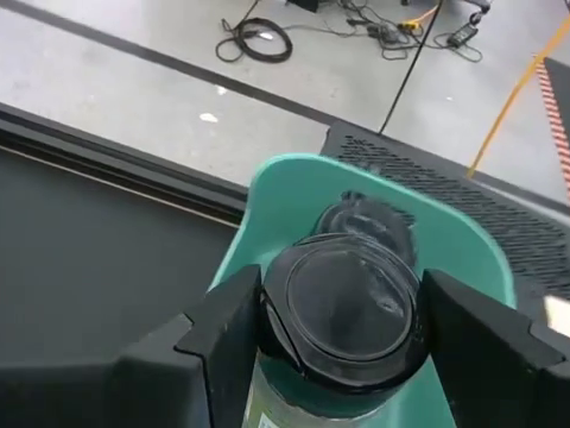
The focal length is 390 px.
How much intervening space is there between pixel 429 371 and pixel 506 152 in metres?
1.937

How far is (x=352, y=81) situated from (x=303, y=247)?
1887 mm

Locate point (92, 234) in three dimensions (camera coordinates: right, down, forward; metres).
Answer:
(-0.117, 0.013, 0.243)

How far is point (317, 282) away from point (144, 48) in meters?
1.804

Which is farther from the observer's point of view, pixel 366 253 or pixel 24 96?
pixel 24 96

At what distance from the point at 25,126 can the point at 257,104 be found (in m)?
1.433

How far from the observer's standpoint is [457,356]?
8.1 centimetres

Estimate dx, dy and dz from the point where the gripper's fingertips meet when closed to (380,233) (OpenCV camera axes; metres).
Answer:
(0.020, -0.011, 0.045)

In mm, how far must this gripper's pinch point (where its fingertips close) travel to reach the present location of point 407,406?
149

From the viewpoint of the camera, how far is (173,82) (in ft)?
5.223

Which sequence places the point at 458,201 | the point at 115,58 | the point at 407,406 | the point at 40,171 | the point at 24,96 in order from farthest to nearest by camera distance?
the point at 115,58 → the point at 24,96 → the point at 458,201 → the point at 40,171 → the point at 407,406

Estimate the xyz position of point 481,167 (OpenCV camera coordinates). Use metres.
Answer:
(0.911, -0.217, 1.713)

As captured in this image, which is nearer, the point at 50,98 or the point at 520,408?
the point at 520,408

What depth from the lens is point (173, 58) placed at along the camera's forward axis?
1.651 meters

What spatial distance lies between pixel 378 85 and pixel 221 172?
38.67 inches

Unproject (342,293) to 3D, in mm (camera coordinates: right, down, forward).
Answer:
(15, 20, 95)

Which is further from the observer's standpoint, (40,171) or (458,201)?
(458,201)

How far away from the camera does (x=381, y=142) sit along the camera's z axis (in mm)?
779

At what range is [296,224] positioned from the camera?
0.241 meters

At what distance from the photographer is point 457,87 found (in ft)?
6.688

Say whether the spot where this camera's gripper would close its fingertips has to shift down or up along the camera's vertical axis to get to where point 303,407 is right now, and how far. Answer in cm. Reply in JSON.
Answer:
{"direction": "down", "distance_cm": 2.8}

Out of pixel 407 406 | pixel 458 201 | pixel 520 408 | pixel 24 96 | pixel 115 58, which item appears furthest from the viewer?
pixel 115 58

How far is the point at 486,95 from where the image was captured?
81.14 inches

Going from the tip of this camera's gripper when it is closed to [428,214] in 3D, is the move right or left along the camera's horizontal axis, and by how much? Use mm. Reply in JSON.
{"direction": "right", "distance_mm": 64}

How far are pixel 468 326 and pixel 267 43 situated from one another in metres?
1.988

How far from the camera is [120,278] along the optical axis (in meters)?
0.232

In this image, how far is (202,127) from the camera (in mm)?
1490
